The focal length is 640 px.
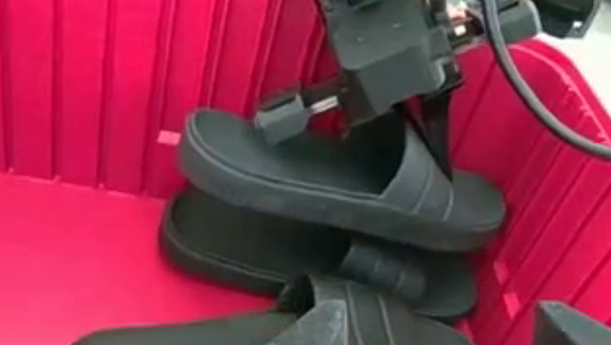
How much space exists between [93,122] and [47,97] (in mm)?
32

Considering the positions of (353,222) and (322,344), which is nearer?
(322,344)

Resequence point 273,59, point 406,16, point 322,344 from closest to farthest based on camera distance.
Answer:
point 322,344, point 406,16, point 273,59

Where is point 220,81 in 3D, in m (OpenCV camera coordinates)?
(-0.056, -0.061, 0.444)

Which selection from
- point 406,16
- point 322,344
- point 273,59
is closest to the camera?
point 322,344

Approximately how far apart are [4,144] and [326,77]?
0.23m

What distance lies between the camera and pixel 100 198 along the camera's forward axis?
1.602ft

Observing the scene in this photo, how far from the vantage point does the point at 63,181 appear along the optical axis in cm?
48.9

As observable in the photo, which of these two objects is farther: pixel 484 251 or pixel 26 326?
pixel 484 251

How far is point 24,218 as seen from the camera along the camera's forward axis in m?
0.46

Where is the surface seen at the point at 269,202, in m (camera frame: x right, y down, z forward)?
(-0.021, 0.020, 0.403)

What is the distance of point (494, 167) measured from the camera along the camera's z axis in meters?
0.46

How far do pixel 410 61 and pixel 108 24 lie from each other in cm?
19.4

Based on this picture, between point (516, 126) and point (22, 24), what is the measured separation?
0.33 m

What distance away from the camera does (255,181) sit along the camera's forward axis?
0.39 metres

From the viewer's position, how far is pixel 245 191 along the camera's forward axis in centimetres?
39.8

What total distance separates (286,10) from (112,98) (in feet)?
0.44

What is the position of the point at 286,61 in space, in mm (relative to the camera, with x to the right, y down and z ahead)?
(-11, -73, 436)

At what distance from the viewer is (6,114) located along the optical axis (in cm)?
45.7

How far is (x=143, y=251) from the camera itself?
0.46 m

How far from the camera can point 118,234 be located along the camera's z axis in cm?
46.5

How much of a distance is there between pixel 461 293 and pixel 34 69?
0.33m
